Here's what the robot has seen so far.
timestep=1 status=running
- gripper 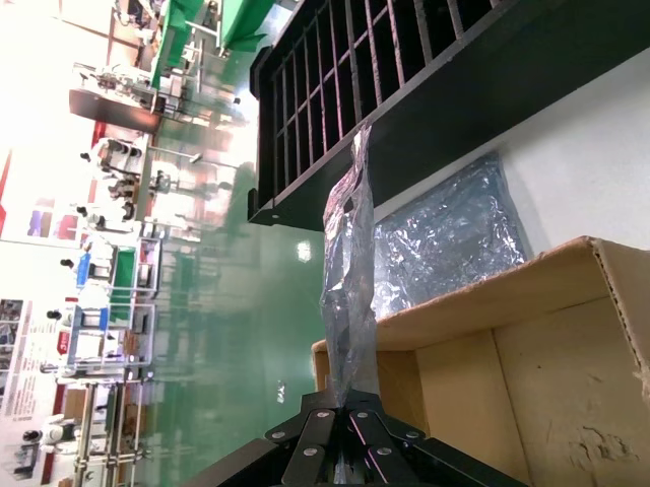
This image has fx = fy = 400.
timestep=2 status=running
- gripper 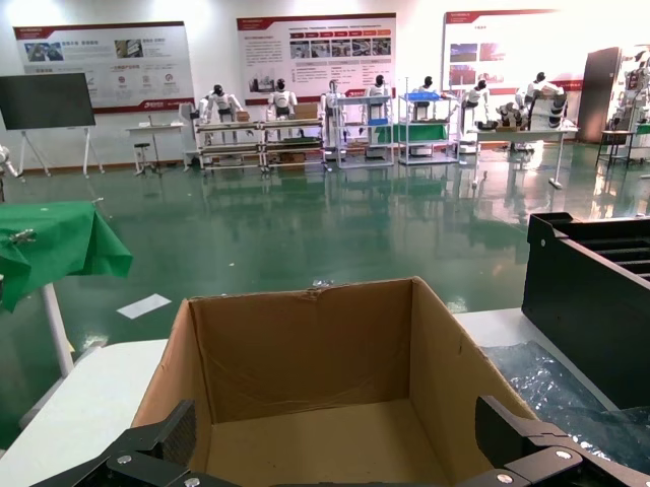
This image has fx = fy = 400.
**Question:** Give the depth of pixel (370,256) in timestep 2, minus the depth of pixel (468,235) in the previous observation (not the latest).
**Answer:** 2.70 metres

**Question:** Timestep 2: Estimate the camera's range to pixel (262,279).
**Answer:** ~2.84 metres

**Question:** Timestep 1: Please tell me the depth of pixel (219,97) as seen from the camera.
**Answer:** ~4.86 metres

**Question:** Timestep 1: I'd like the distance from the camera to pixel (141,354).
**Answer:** ~6.07 metres

